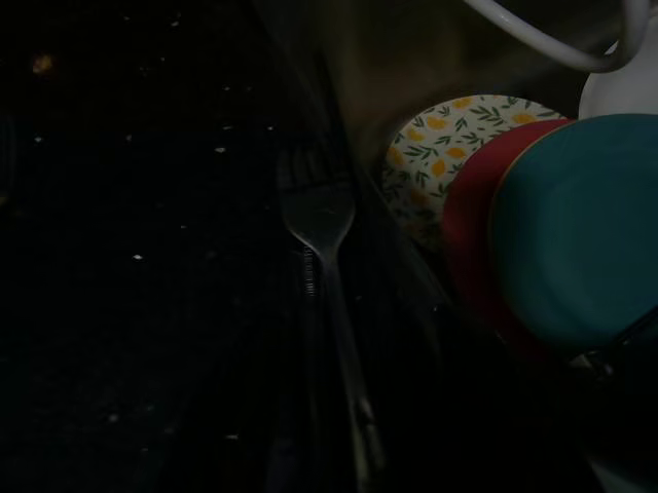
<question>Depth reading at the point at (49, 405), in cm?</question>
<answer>15.6 centimetres</answer>
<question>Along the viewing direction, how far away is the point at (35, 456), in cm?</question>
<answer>15.5 centimetres</answer>
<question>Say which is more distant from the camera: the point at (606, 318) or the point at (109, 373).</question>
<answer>The point at (606, 318)</answer>
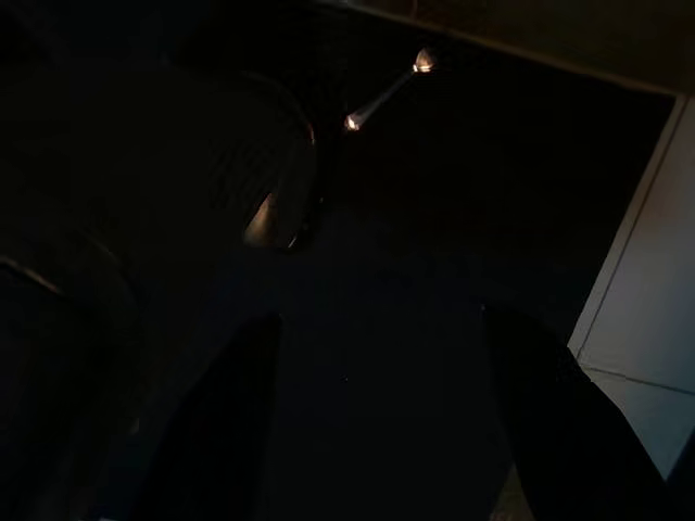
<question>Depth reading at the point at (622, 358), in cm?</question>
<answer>63.5 centimetres</answer>
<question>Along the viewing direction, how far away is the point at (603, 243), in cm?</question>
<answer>59.5 centimetres</answer>
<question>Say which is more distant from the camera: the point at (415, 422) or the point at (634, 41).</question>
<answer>The point at (415, 422)</answer>
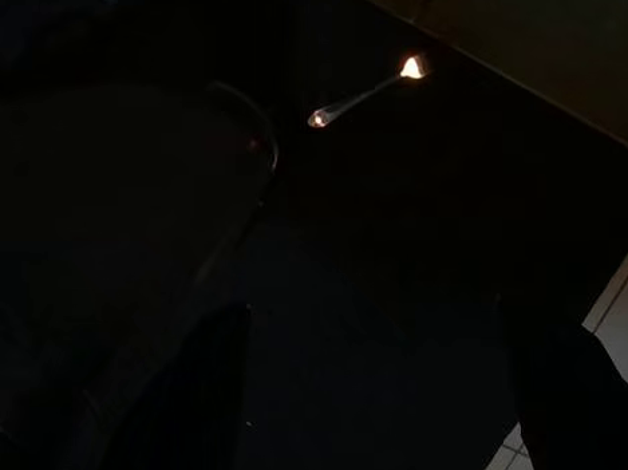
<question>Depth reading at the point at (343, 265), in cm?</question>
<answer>60.5 centimetres</answer>
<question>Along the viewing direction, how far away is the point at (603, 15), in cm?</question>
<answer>27.6 centimetres</answer>
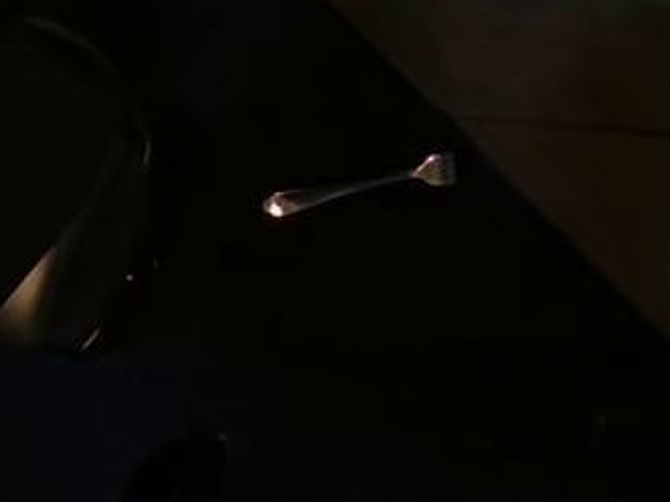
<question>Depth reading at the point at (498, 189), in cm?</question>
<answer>60.3 centimetres</answer>
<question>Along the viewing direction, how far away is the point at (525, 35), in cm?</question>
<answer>29.3 centimetres</answer>
